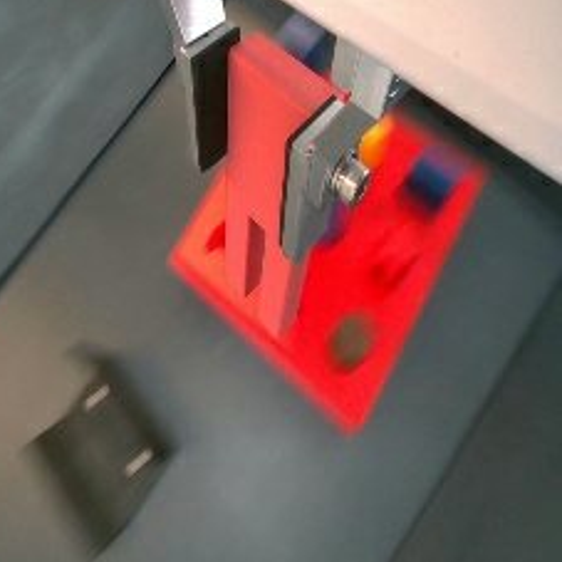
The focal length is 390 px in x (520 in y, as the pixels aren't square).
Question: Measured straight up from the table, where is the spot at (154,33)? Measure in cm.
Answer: 2.8 centimetres

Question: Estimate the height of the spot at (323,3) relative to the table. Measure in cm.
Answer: 37.0 centimetres

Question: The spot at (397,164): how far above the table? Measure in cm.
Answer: 4.9 centimetres

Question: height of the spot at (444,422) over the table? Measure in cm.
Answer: 0.0 centimetres

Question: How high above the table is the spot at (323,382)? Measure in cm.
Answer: 5.0 centimetres

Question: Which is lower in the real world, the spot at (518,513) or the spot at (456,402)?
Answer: the spot at (456,402)

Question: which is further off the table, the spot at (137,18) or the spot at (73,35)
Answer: the spot at (73,35)

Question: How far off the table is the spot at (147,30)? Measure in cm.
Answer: 3.3 centimetres

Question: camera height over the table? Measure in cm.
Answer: 43.4 centimetres

